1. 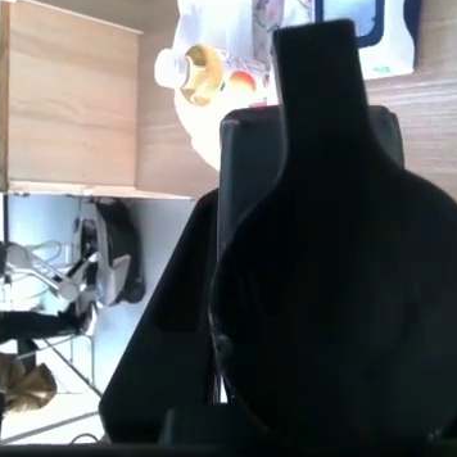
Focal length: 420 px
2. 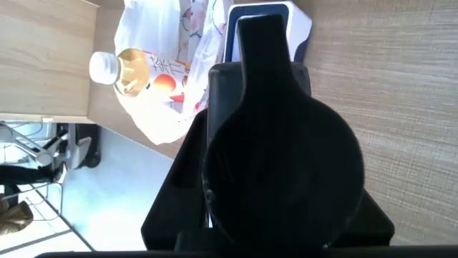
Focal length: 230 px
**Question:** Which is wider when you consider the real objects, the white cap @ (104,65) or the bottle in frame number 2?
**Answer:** the bottle

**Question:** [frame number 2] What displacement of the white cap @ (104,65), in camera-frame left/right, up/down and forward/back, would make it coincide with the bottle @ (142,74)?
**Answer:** right 0.039 m, then down 0.005 m, then forward 0.027 m

